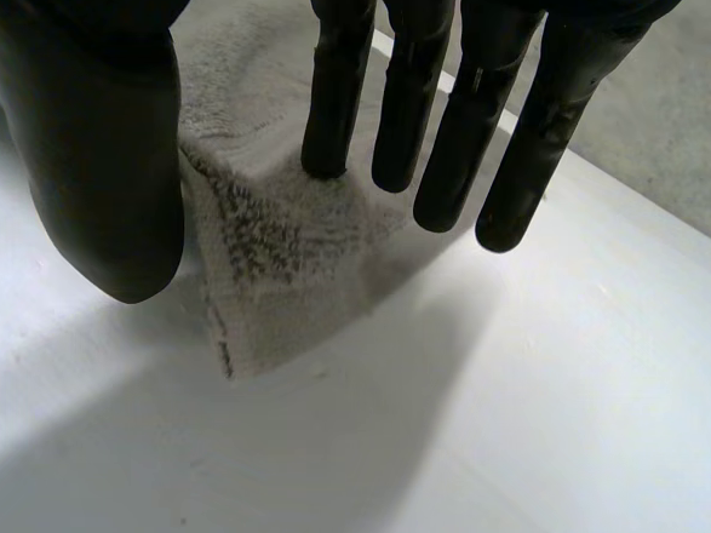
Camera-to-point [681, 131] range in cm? From the lens, point [681, 131] is about 53.1 cm away.
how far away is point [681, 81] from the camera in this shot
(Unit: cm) Measured from the camera, point [681, 81] is 51.6 cm away.
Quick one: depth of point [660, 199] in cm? Seen from the camera, point [660, 199] lies at a depth of 56.2 cm.
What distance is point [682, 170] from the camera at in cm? In this image, the depth of point [682, 170] is roughly 54.2 cm.
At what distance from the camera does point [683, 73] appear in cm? Point [683, 73] lies at roughly 51.3 cm from the camera.
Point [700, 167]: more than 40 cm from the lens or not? yes
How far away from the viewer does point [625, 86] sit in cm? The z-distance from the camera to point [625, 86] is 54.1 cm.
